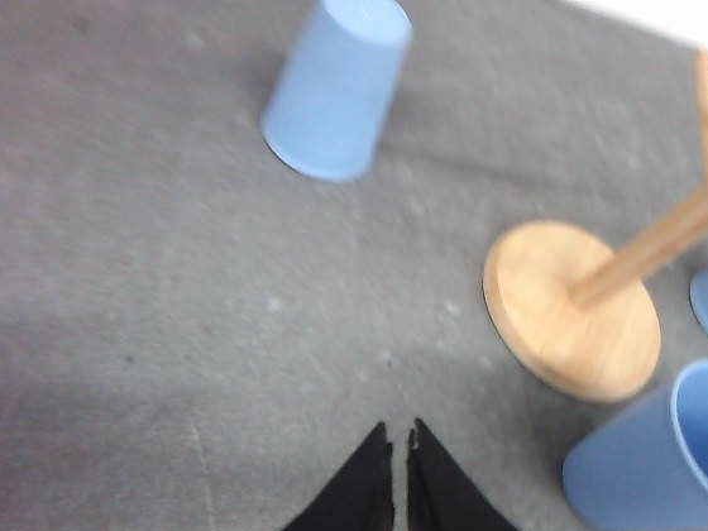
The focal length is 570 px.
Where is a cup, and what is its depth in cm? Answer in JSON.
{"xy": [707, 458], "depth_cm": 34.2}
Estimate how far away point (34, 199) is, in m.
0.33
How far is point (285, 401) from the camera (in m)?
0.32
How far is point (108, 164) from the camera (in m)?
0.36
